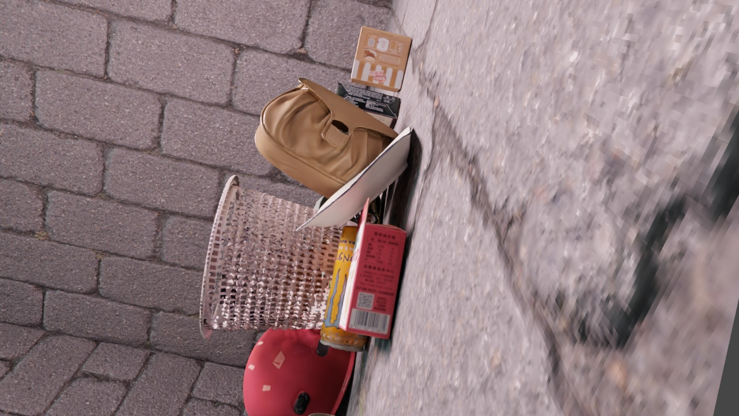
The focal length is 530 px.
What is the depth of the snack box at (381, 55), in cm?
98.1
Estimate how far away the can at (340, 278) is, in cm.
64.8
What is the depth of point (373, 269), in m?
0.521
